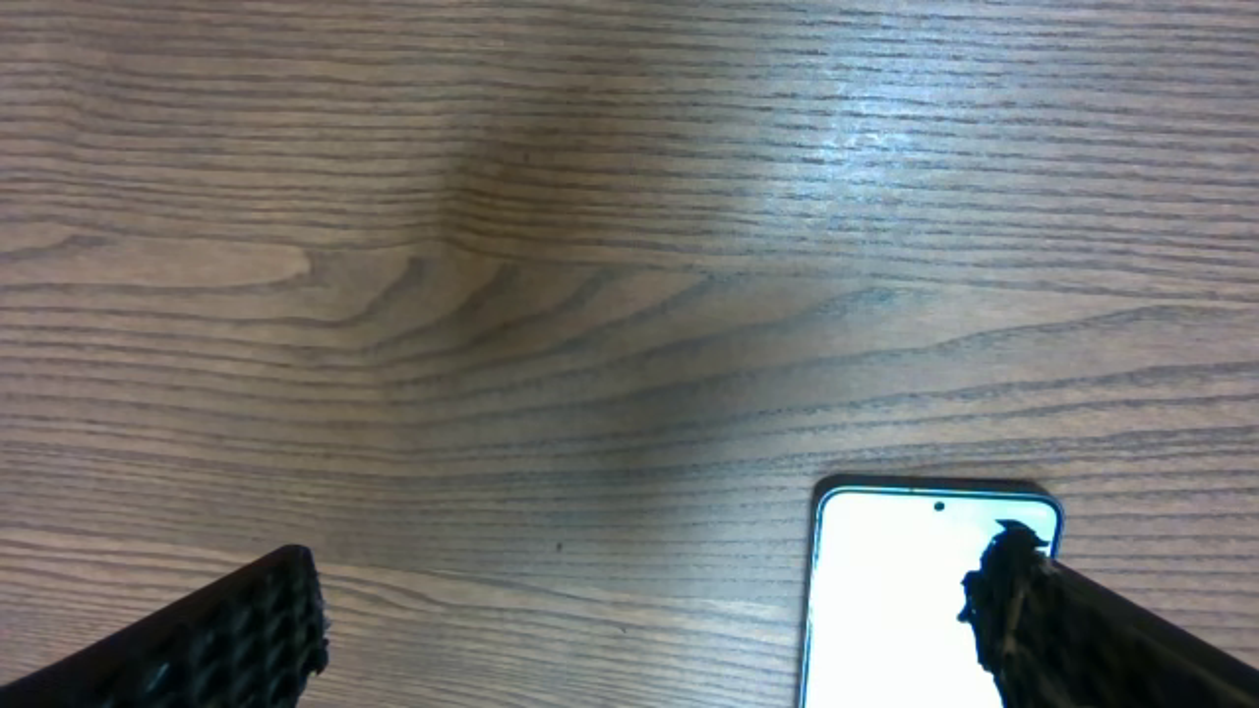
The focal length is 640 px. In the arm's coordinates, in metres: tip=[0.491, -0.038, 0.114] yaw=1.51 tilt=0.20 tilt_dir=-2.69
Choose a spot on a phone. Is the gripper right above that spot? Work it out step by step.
Phone: at (907, 530)
Going straight down, the gripper lands at: (665, 360)
Error right in the image ≈ 0.082 m
Error up in the image ≈ -0.055 m
Image right, in the arm's axes = (cos(yaw), sin(yaw)) = (cos(1.51), sin(1.51)) = (0.061, 0.998)
Image up, in the arm's axes = (-sin(yaw), cos(yaw)) = (-0.998, 0.061)
Move = error right × image right + error up × image up = 0.082 × (0.061, 0.998) + (-0.055) × (-0.998, 0.061) = (0.060, 0.078) m
New position = tip + move = (0.491, -0.038) + (0.060, 0.078) = (0.551, 0.040) m
Distance to move = √(0.060² + 0.078²) = 0.098 m
Lined up (within 0.02 m)? 0.098 ≥ 0.02, so no
